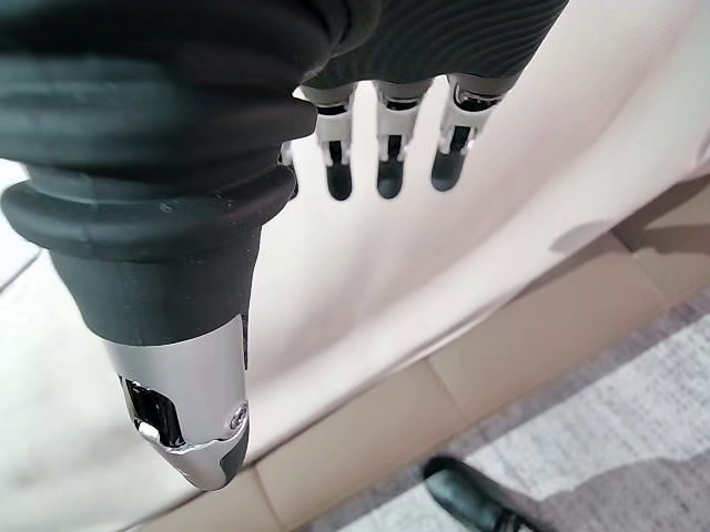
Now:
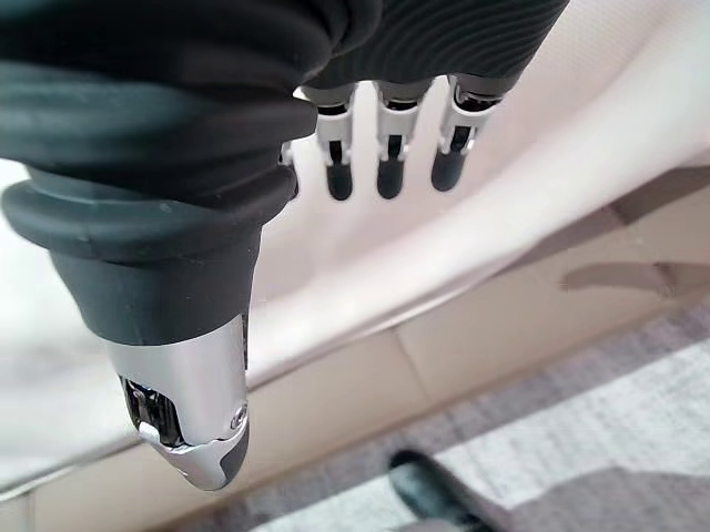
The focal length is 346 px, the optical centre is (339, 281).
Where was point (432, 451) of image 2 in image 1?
[461, 455]
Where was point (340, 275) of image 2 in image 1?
[377, 320]
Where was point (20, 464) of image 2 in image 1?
[90, 530]
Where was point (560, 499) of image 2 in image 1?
[583, 484]
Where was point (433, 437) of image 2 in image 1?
[461, 442]
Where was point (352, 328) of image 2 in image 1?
[389, 363]
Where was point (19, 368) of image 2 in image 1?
[93, 445]
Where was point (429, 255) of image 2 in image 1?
[455, 292]
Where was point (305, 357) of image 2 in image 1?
[348, 393]
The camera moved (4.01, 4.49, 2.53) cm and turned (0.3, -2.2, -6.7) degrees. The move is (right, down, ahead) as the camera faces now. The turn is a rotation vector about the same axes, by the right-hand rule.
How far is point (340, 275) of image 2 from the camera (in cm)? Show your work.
Same point in image 1: (377, 320)
Lens distortion: small
With the camera's turn undone = (377, 320) rotated by (-0.3, 2.2, 6.7) degrees = (386, 327)
Disparity in y = 327 - 275 = 52 px
Pixels from centre = 327 - 281 = 46 px
Depth = (focal length × move down - pixels from centre × move ahead) / disparity = (346 × 4.49 - 46 × 2.53) / 52 = (1553.54 - 116.38) / 52 = 1437.16 / 52 = 27.6 cm
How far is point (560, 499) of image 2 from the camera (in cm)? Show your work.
Same point in image 1: (583, 484)
Lens distortion: small
With the camera's turn undone = (583, 484) rotated by (-0.3, 2.2, 6.7) degrees = (578, 521)
Disparity in y = 521 - 499 = 22 px
Pixels from centre = 521 - 281 = 240 px
Depth = (focal length × move down - pixels from centre × move ahead) / disparity = (346 × 4.49 - 240 × 2.53) / 22 = (1553.54 - 607.2) / 22 = 946.34 / 22 = 43.0 cm
